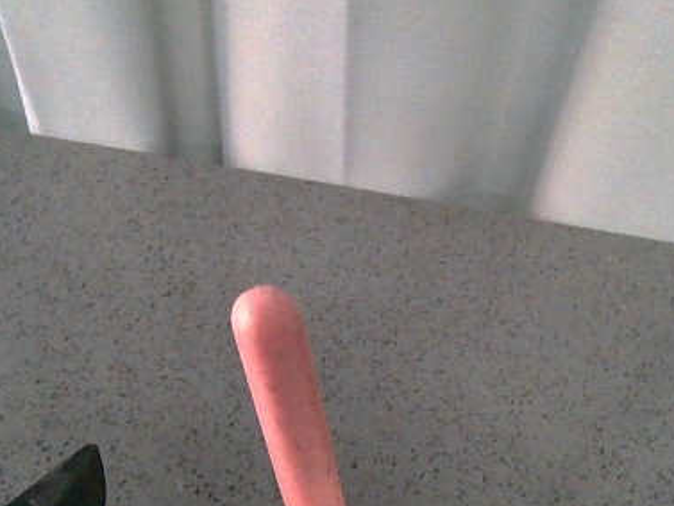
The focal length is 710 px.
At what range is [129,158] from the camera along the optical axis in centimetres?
43.6

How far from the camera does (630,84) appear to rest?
354 millimetres

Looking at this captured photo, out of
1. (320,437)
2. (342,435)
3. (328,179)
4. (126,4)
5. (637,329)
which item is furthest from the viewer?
(328,179)

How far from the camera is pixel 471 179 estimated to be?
1.438 feet

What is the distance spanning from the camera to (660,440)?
312 mm

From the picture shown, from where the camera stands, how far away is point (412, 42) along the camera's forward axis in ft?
1.188

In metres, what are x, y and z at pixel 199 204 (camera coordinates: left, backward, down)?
(0.078, -0.408, -0.027)

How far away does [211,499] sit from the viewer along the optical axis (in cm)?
27.8

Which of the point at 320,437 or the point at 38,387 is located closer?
the point at 320,437

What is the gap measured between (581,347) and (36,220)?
11.64 inches

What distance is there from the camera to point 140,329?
339 millimetres

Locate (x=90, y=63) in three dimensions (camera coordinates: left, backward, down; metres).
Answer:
(0.139, -0.405, -0.106)

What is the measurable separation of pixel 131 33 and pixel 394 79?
5.78 inches

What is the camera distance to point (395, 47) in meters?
0.363

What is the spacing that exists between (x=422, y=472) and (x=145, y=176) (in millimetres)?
242

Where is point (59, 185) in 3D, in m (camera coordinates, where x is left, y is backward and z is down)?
(0.161, -0.414, -0.039)

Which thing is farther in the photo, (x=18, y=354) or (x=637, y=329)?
(x=637, y=329)

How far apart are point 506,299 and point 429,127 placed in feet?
0.348

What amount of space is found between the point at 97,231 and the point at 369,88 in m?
0.165

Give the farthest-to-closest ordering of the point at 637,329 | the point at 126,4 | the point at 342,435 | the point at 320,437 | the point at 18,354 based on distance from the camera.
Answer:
the point at 126,4, the point at 637,329, the point at 18,354, the point at 342,435, the point at 320,437

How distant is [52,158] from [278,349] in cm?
40.1

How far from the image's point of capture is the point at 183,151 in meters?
0.465
